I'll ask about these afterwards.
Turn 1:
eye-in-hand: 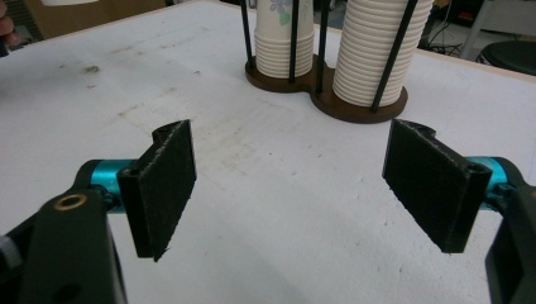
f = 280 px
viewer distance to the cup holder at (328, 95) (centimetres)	30.1
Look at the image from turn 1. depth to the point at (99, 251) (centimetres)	5.2
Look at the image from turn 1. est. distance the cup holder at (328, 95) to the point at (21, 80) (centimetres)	41.2
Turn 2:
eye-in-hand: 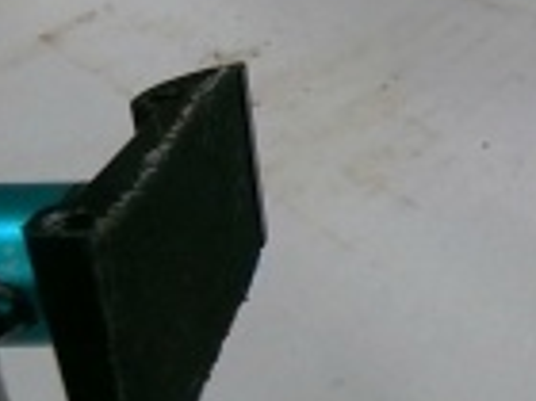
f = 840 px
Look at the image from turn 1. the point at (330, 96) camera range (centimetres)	29.9
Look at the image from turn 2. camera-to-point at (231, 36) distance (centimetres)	32.1
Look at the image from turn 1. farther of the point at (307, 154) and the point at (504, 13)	point at (504, 13)
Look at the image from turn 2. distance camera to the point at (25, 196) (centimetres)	9.2
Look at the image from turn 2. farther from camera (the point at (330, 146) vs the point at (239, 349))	point at (330, 146)
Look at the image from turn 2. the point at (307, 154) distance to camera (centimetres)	26.3
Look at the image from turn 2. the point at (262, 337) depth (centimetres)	21.7
